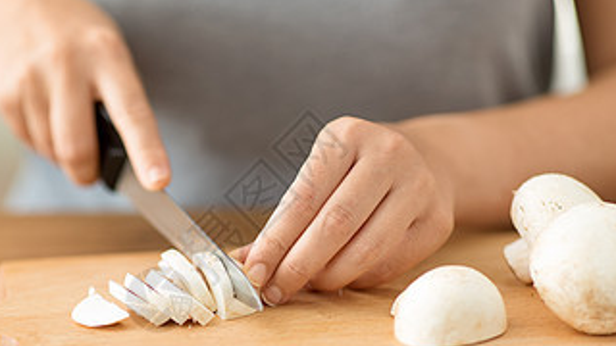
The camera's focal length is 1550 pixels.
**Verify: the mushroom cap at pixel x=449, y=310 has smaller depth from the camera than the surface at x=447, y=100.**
Yes

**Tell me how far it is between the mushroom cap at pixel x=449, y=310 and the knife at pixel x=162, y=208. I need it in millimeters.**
Looks like 181mm.

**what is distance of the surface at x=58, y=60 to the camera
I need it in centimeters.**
That's 86cm.

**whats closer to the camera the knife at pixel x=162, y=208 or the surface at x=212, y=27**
Pretty sure it's the knife at pixel x=162, y=208.

